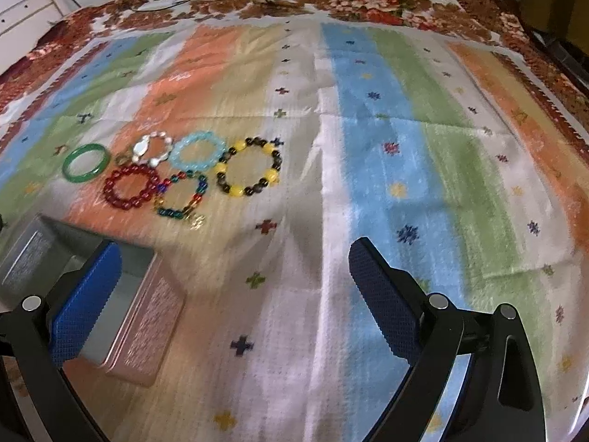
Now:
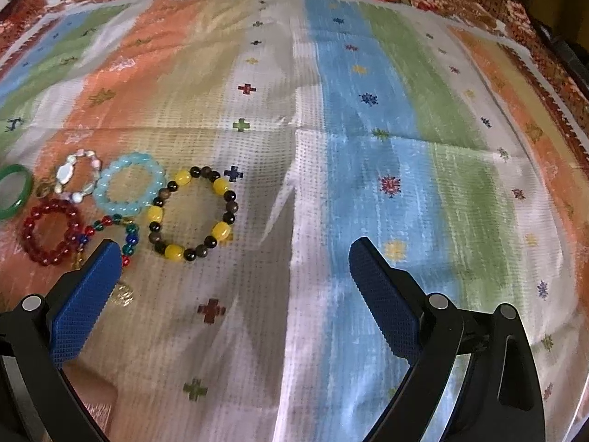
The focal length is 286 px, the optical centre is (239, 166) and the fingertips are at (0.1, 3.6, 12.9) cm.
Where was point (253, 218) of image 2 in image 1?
[293, 167]
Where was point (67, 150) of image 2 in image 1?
[140, 133]
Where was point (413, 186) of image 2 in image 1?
[409, 149]
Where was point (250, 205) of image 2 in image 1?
[291, 160]
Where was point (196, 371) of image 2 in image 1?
[256, 267]
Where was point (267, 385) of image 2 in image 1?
[312, 271]
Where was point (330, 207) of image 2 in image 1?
[348, 162]
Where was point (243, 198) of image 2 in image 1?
[285, 156]
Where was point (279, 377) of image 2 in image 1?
[320, 266]
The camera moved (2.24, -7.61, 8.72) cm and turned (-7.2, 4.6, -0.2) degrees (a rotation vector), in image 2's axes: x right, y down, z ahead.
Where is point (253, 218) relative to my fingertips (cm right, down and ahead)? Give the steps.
Same point in image 1: (293, 167)
Lens distortion: small
Corrected for the turn = (293, 167) rotated by (7.2, -4.6, 0.2) degrees = (270, 131)
Disparity in y = 131 - 218 = -87 px
Pixels from centre = 131 - 166 = -35 px
Depth = (focal length × move down - pixels from centre × move ahead) / disparity = (286 × (-7.61) - (-35) × 8.72) / (-87) = (-2176.46 - (-305.2)) / (-87) = -1871.26 / (-87) = 21.5 cm
Right of the camera = (x - centre x) × depth / focal length = (253 - 239) × 21.5 / 286 = 1.1 cm
Down from the camera = (y - centre y) × depth / focal length = (218 - 166) × 21.5 / 286 = 3.9 cm
Offset = (right, down, depth) - fingertips = (1.1, 3.9, 21.5) - (0.1, 3.6, 12.9) = (1.0, 0.3, 8.6) cm
If I closed now, would that point be between the fingertips? no
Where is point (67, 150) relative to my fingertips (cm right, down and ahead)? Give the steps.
Same point in image 1: (140, 133)
Lens distortion: significant, but it mostly cancels in the depth
Corrected for the turn = (140, 133) rotated by (7.2, -4.6, 0.2) degrees = (111, 94)
Disparity in y = 94 - 150 = -56 px
Pixels from centre = 94 - 166 = -72 px
Depth = (focal length × move down - pixels from centre × move ahead) / disparity = (286 × (-7.61) - (-72) × 8.72) / (-56) = (-2176.46 - (-627.84)) / (-56) = -1548.62 / (-56) = 27.7 cm
Right of the camera ≈ -19.2 cm
Down from the camera ≈ -1.7 cm
Offset = (right, down, depth) - fingertips = (-19.2, -1.7, 27.7) - (0.1, 3.6, 12.9) = (-19.3, -5.3, 14.8) cm
If I closed now, would that point be between the fingertips? no
